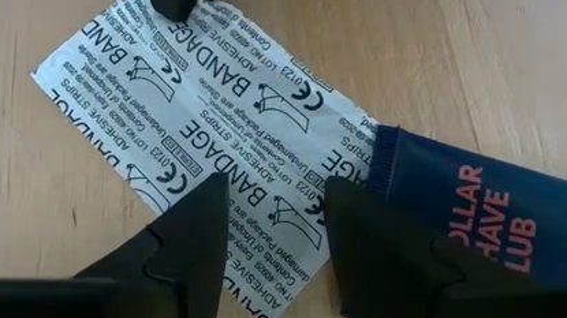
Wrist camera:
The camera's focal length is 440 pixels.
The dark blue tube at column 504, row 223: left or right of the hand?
Right, no doubt.

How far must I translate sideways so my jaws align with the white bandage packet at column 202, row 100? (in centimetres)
Maybe 1.8 cm to the left.

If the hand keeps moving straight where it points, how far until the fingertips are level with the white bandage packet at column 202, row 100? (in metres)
Approx. 0.013 m.

